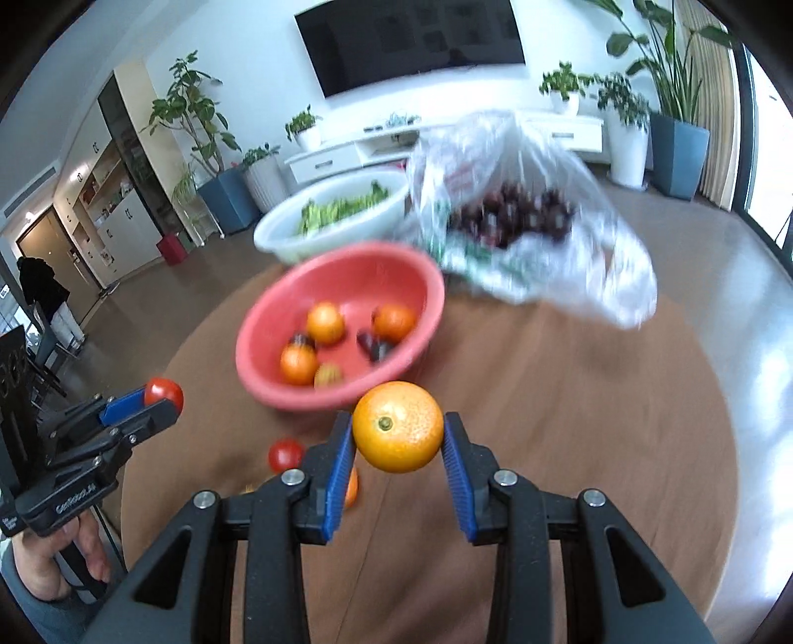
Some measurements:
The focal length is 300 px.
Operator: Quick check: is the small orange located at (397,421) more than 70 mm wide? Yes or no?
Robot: no
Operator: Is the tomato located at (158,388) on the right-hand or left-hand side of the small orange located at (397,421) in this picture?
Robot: left
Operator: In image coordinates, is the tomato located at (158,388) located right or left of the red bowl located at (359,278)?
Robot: left
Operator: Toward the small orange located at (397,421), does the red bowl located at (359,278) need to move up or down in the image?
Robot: down
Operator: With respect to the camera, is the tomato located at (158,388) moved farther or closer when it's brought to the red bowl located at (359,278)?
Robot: farther
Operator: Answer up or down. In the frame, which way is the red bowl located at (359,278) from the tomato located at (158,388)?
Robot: up
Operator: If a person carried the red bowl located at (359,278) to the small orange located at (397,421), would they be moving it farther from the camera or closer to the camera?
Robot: closer
